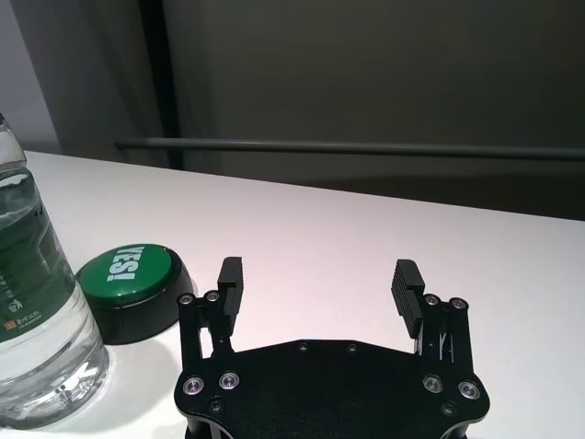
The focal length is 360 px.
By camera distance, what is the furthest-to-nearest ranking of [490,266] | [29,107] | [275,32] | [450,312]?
[275,32] > [29,107] > [490,266] > [450,312]

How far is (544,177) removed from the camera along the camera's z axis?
32.55 inches

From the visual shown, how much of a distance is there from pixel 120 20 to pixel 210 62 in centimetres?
20.2

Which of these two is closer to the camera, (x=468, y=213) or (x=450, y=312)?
(x=450, y=312)

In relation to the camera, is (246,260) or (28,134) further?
(28,134)

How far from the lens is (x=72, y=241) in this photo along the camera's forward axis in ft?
1.219

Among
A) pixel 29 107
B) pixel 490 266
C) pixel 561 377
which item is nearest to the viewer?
pixel 561 377

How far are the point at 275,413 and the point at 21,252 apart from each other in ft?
0.413

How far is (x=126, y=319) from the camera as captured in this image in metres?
0.239

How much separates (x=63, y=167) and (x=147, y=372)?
439mm

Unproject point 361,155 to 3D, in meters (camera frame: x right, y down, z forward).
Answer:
(0.171, -0.158, 0.903)

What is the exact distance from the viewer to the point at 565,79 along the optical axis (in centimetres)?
73.7

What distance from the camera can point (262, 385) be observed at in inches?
4.11

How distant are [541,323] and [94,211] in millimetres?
457

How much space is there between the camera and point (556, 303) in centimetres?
28.6

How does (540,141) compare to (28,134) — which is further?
(540,141)

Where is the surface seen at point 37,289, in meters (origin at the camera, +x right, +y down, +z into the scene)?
(-0.112, 0.031, 0.158)

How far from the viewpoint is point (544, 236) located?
372 millimetres

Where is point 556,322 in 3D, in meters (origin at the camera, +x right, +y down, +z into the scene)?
(0.198, 0.077, 0.267)

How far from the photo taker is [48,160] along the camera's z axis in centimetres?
56.5

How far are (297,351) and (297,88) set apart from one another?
829 mm

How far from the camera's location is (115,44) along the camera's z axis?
0.771 m

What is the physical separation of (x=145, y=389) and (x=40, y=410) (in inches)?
2.07
